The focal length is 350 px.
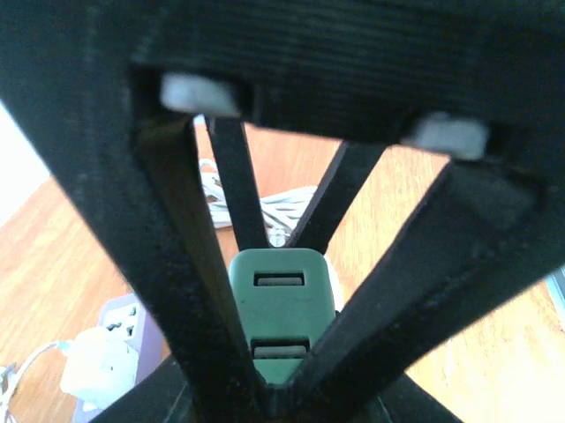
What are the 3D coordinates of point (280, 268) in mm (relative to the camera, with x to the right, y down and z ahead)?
(0, 15, 89)

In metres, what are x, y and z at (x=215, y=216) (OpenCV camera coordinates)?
(-0.071, 0.008, 0.384)

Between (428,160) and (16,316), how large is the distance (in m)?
0.494

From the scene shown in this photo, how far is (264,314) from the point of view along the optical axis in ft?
0.255

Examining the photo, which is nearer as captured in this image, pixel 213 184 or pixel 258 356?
pixel 258 356

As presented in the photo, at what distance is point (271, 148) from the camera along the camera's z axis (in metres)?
0.479

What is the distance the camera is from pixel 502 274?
0.117ft

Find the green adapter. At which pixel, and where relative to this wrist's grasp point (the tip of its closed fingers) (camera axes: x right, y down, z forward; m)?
(282, 300), offset (0.000, -0.012, -0.015)

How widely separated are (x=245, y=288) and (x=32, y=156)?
27.10 inches

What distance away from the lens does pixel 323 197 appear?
10.9 centimetres

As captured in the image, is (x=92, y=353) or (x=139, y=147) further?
(x=92, y=353)

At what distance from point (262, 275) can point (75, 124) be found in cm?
6.6

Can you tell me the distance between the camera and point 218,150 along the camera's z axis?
104 millimetres

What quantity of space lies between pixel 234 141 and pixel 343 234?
24.9cm

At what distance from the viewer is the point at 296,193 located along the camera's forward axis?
0.365 metres

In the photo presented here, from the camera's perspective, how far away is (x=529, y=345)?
0.743 ft

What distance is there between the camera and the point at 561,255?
3.5 centimetres
